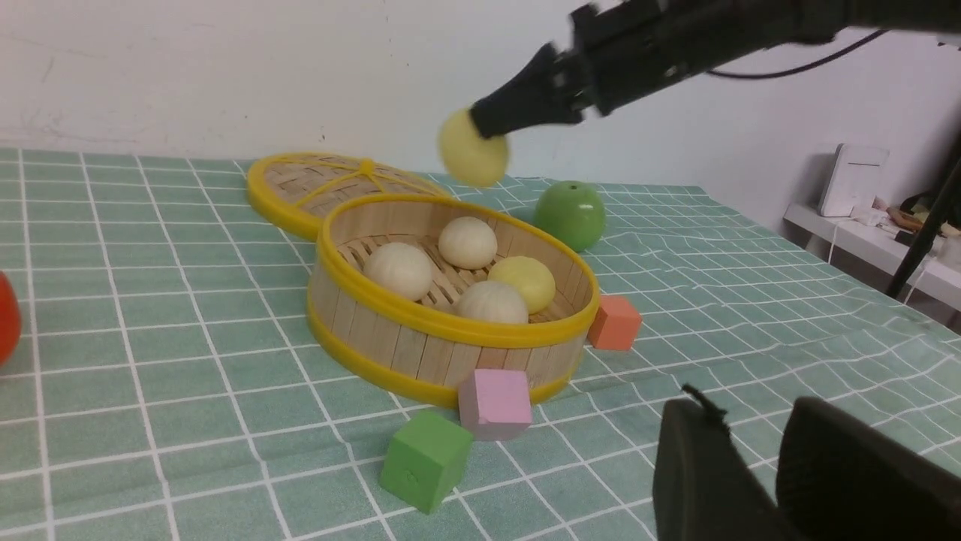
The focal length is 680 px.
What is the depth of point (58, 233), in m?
0.49
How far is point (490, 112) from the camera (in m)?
0.49
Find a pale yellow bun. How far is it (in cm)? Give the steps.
Position in the image: (473, 157)
Edges: (441, 129), (504, 174)
Apparent size = sqrt((504 - 441)^2 + (174 - 129)^2) = 77 px
Physical size ≈ 6.0 cm
Depth = focal length * physical size / apparent size = 680 * 6.0 / 77 = 53.0 cm
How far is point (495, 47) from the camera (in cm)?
82.8
